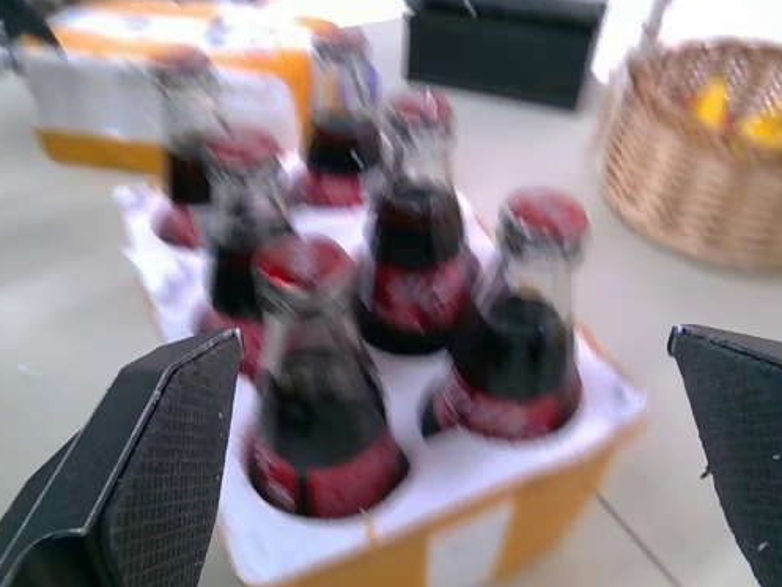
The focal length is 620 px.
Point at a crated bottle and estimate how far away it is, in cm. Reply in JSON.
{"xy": [512, 386], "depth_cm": 21.8}
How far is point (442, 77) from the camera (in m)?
0.686
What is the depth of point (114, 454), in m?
0.063
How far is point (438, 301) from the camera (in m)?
0.286
